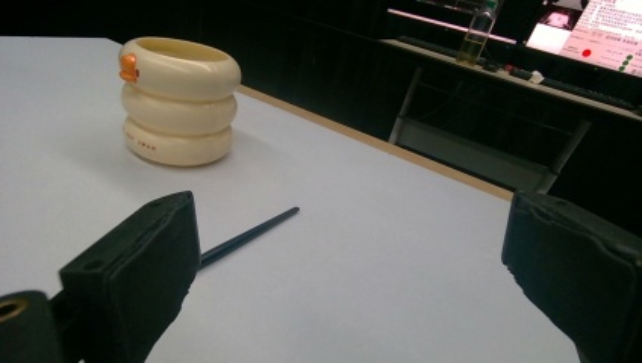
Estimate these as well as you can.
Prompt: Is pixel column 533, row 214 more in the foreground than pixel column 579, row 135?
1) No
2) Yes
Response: 2

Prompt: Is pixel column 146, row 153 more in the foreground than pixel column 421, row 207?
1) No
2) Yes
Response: 2

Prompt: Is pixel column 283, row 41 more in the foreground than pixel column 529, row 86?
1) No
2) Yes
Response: 1

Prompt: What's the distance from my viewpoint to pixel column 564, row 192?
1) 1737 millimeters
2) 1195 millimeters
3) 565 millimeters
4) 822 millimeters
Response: 1

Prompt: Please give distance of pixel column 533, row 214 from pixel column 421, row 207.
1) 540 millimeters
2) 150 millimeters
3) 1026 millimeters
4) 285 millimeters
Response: 4

